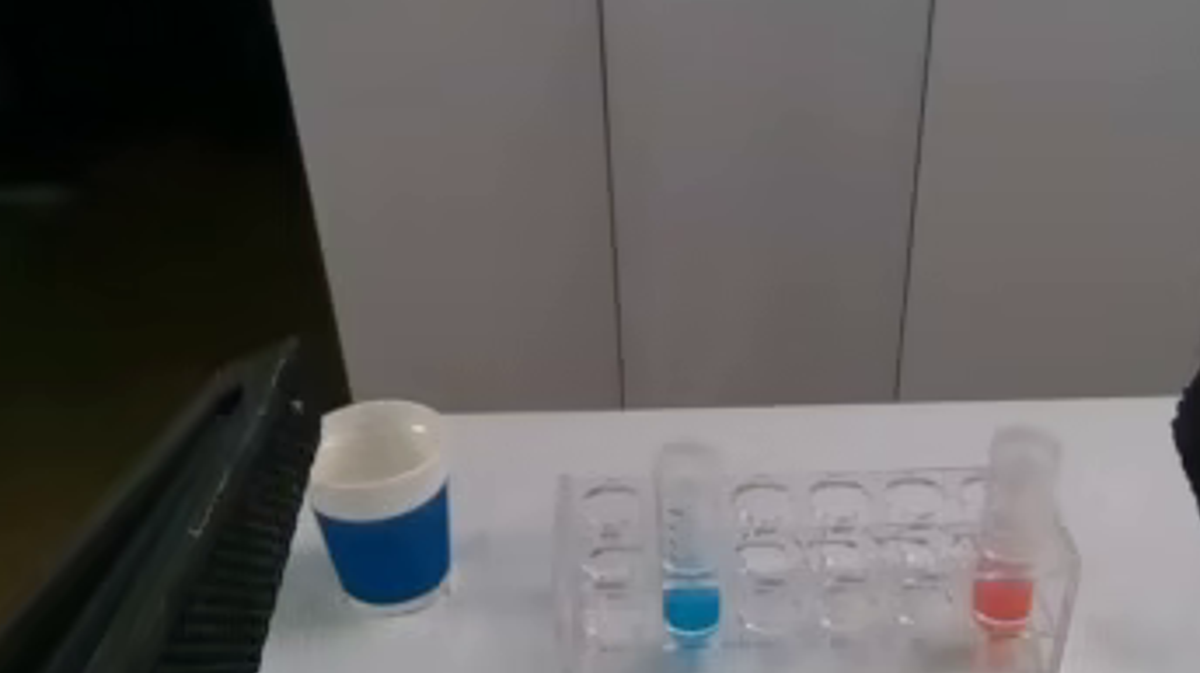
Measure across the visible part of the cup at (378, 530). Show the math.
Real span: about 10.7 cm
Edges: (378, 402), (378, 608)
Apparent span = 608 - 402 = 206 px
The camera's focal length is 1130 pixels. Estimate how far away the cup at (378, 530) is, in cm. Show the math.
Depth = focal length * real span / apparent span = 1130 * 10.7 / 206 = 58.7 cm
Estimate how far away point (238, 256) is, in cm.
286.8
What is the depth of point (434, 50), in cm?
126.4
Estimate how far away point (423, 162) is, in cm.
131.7
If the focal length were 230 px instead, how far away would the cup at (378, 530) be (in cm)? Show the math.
Depth = focal length * real span / apparent span = 230 * 10.7 / 206 = 11.9 cm
